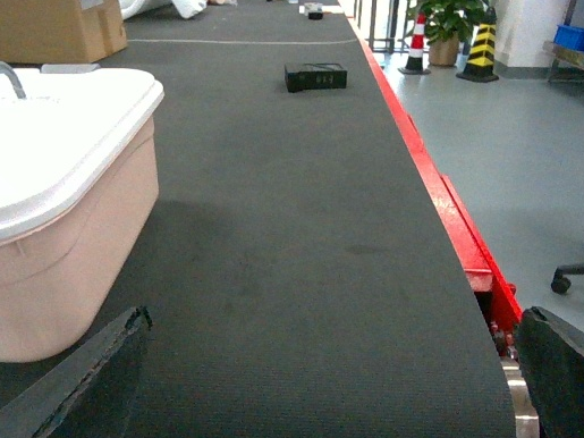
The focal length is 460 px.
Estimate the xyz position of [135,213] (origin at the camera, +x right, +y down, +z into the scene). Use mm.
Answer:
(-162, -5, 468)

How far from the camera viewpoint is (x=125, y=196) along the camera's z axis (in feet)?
1.42

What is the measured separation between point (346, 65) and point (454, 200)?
74.6 cm

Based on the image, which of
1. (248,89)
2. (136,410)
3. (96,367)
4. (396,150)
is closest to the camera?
(96,367)

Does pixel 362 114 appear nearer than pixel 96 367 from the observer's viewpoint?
No

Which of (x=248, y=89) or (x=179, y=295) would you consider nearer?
(x=179, y=295)

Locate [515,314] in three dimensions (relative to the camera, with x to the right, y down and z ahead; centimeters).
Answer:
(20.6, 8.9, 41.8)

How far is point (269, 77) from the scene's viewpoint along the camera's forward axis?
43.63 inches

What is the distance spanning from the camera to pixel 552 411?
0.286ft

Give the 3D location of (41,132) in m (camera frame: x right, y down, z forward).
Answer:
(-0.202, -0.070, 0.362)

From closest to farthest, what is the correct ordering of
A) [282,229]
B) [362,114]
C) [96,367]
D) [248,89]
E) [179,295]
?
1. [96,367]
2. [179,295]
3. [282,229]
4. [362,114]
5. [248,89]

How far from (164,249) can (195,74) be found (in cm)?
76.6

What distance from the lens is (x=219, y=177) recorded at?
2.114 ft

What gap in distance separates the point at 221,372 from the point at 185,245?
17.7 cm

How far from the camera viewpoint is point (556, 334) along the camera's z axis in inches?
3.43

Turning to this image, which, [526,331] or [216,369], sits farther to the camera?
[216,369]

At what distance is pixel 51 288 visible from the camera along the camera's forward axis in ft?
1.05

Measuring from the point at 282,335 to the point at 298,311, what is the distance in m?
0.03

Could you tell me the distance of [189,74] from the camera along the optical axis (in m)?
1.14

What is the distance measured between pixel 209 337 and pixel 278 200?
9.57 inches

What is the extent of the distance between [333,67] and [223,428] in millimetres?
863

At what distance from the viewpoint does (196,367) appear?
363 mm

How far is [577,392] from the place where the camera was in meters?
0.08
